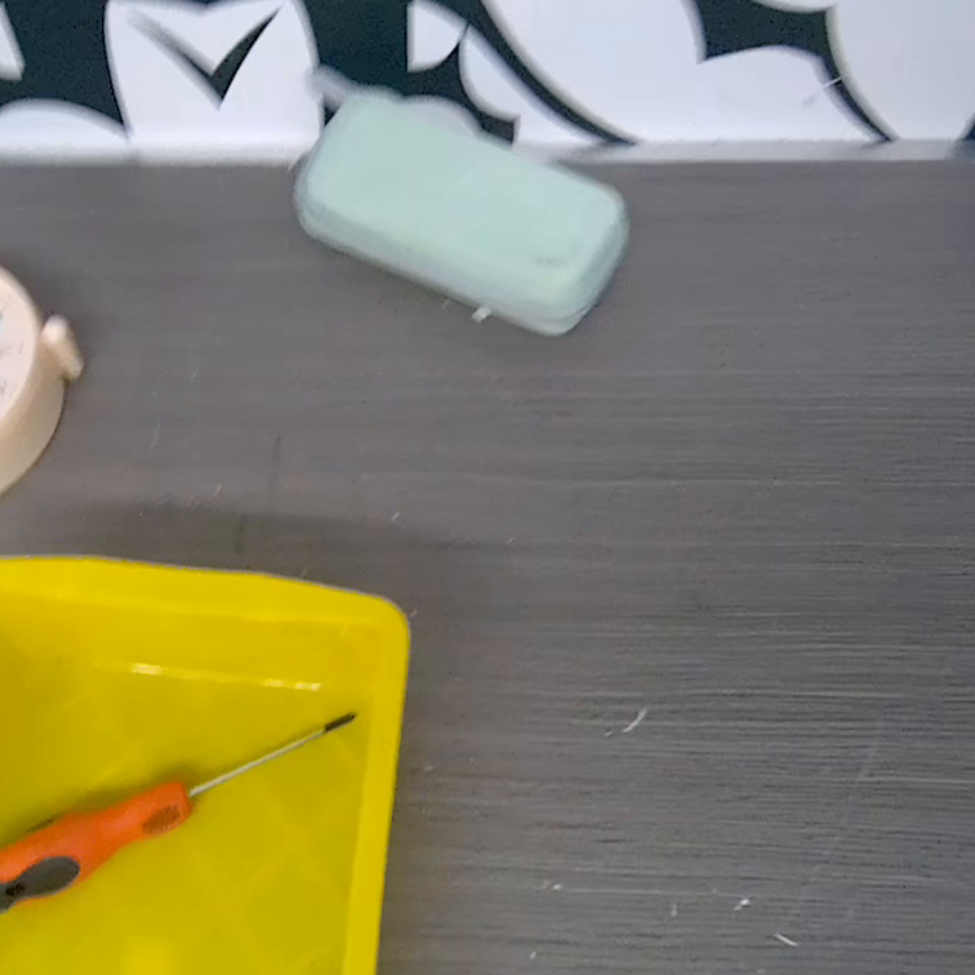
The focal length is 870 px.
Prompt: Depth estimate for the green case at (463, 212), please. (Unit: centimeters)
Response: 43.2 centimeters.

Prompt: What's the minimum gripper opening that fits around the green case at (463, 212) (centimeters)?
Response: 8.4 centimeters.

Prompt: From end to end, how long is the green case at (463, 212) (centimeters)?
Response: 17.3 centimeters.

